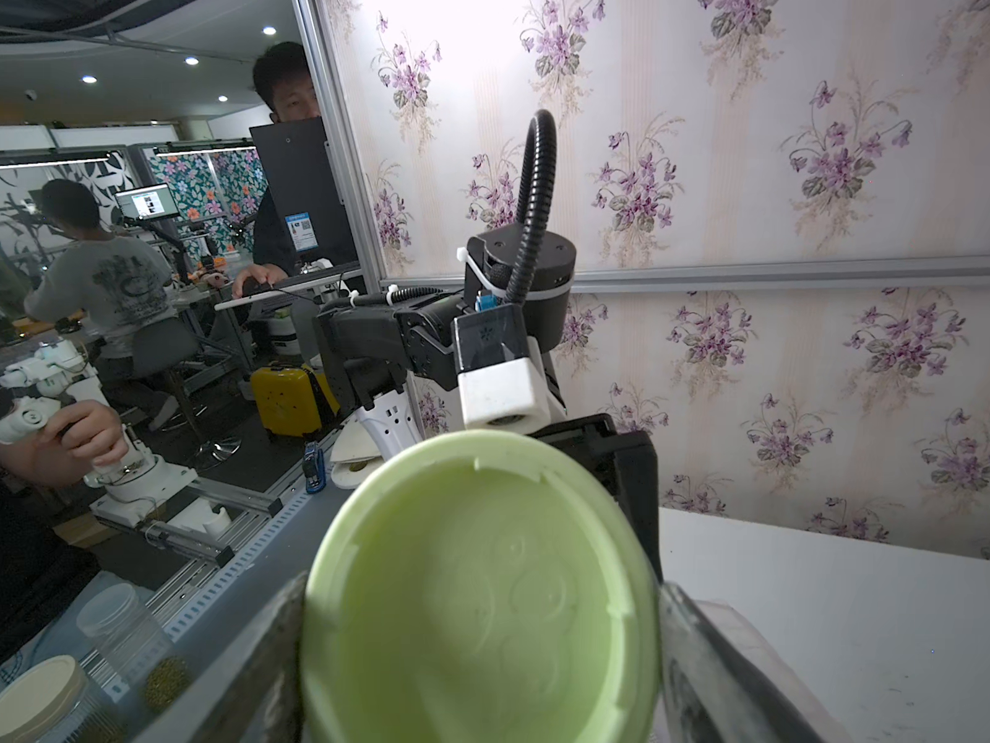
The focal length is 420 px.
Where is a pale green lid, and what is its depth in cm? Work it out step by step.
Position in the image: (484, 592)
Edge pixels: (307, 586), (657, 586)
Span in pixels = 657 - 307 = 350 px
True span ≈ 7.2 cm
Distance = focal length · true span / span in pixels = 420 · 7.2 / 350 = 8.6 cm
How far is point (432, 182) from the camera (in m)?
0.705
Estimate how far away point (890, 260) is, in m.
0.505
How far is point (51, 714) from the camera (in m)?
0.427
